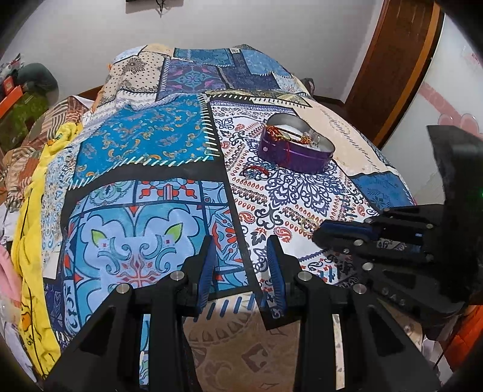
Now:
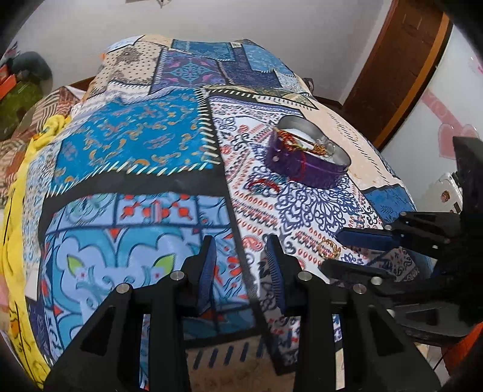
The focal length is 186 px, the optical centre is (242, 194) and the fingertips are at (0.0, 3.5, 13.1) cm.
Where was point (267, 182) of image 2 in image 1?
[259, 169]
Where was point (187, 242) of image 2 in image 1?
[193, 215]
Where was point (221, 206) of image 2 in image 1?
[221, 189]
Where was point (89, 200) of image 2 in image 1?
[111, 187]
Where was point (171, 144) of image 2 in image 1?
[178, 142]
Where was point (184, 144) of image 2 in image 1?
[189, 142]
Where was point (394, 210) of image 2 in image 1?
[382, 192]
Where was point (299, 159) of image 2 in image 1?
[285, 148]
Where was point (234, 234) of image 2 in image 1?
[231, 211]
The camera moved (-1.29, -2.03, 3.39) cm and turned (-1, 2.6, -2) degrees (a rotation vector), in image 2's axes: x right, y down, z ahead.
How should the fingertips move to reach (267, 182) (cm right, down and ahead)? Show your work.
Match in image 1: (259, 169)
Lens distortion: small
Without the rotation = (259, 169) rotated by (1, -2.6, 2) degrees = (251, 166)
Shift in x = 251 - 267 = -16 px
Pixels from centre = 251 - 242 = 9 px
Depth = (focal length × move right - pixels from centre × move ahead) / shift = (186 × (-1.29) - 9 × 3.39) / (-16) = (-239.94 - 30.51) / (-16) = -270.45 / (-16) = 16.9 cm
Right of the camera = (x - centre x) × depth / focal length = (267 - 242) × 16.9 / 186 = 2.3 cm
Down from the camera = (y - centre y) × depth / focal length = (182 - 194) × 16.9 / 186 = -1.1 cm
From the fingertips = (right, down, depth) - fingertips = (2.3, -1.1, 16.9) - (0.0, 3.5, 13.1) = (2.3, -4.6, 3.8) cm
Between the fingers? no
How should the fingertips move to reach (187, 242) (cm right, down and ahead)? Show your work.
Match in image 1: (193, 215)
Lens distortion: small
Without the rotation = (193, 215) rotated by (1, -2.6, 2) degrees = (183, 210)
Shift in y = 210 - 242 = -32 px
Pixels from centre = 210 - 194 = 16 px
Depth = (focal length × move down - pixels from centre × move ahead) / shift = (186 × (-2.03) - 16 × 3.39) / (-32) = (-377.58 - 54.24) / (-32) = -431.82 / (-32) = 13.5 cm
Right of the camera ≈ -4.2 cm
Down from the camera ≈ 3.7 cm
From the fingertips = (right, down, depth) - fingertips = (-4.2, 3.7, 13.5) - (0.0, 3.5, 13.1) = (-4.2, 0.2, 0.4) cm
Between the fingers? maybe
